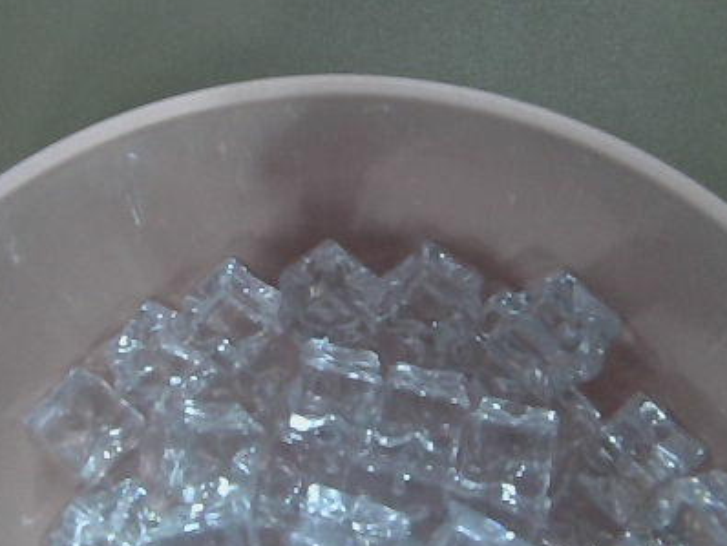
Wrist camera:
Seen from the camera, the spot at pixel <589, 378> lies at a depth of 19.2 cm.
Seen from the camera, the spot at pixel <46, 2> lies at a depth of 24.0 cm.
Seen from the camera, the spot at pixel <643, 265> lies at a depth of 16.2 cm.
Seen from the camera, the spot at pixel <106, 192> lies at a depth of 15.6 cm.
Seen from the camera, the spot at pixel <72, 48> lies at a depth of 23.9 cm.
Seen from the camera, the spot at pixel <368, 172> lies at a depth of 16.8 cm.
